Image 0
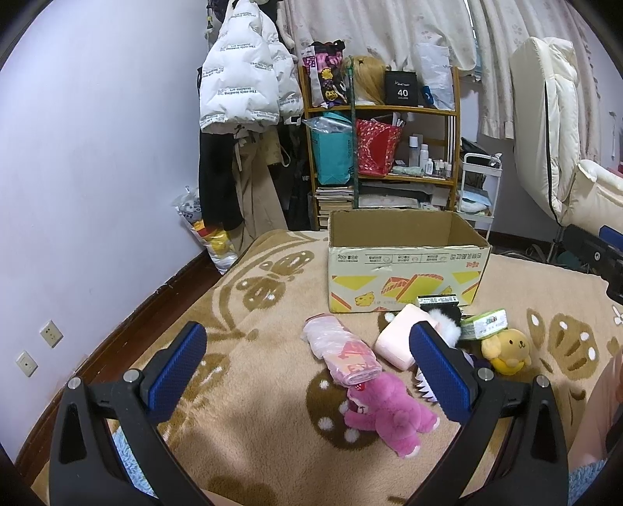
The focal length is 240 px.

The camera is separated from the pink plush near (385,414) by 19.3 cm.
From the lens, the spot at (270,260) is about 53.7 cm away.
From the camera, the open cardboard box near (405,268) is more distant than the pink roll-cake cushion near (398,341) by 4.7 cm.
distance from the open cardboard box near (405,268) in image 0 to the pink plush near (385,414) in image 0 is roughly 18.8 cm
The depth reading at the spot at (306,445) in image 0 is 19.7 cm.
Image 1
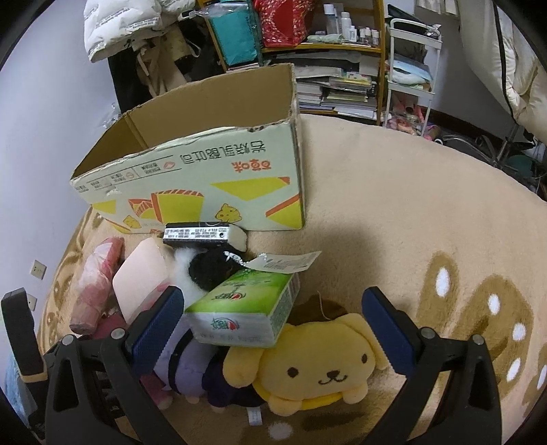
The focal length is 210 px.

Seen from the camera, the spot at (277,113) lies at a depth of 23.2 cm.
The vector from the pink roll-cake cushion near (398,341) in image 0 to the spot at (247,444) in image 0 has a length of 21.3 cm.
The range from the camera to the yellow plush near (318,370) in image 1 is 10.2 cm.
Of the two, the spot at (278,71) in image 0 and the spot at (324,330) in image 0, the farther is the spot at (278,71) in image 0.
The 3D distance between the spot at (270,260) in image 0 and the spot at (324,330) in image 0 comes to 28.1 cm.
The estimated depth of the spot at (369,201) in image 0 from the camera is 113.0 cm.
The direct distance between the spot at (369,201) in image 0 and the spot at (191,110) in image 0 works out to 105.0 cm.
